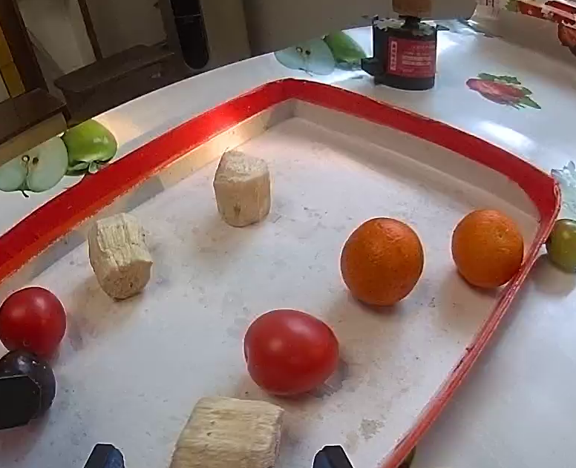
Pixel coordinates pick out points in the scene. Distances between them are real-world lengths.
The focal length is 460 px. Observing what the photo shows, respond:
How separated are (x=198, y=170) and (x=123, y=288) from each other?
11.1cm

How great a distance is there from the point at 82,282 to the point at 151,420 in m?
0.091

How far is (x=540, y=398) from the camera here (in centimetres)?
16.0

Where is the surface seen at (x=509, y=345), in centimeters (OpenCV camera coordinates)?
(9.9, 4.3, 18.1)

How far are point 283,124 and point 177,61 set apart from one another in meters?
1.785

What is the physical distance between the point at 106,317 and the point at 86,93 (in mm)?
1338

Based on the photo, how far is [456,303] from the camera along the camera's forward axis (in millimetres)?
197

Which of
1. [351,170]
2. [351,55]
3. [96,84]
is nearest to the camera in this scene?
[351,170]

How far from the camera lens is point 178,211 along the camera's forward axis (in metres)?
0.254

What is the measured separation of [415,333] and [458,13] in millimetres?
1481

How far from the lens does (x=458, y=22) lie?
21.36 inches

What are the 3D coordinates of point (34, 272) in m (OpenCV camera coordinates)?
(-0.135, 0.016, 0.219)

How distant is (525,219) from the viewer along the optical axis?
0.243 metres

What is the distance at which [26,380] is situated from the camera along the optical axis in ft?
0.388

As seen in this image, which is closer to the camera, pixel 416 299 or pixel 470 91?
pixel 416 299

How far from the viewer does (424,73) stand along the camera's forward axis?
1.236ft

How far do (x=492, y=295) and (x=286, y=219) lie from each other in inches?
4.38

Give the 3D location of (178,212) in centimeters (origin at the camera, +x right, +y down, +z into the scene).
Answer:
(-6.1, -1.3, 25.3)

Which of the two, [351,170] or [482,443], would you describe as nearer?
[482,443]

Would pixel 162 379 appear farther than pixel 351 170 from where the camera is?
No

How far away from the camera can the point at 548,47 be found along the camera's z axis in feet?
1.629

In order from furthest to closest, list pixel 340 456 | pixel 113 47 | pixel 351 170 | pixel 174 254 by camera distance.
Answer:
pixel 113 47, pixel 351 170, pixel 174 254, pixel 340 456

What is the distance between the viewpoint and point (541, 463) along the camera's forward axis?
0.139 metres
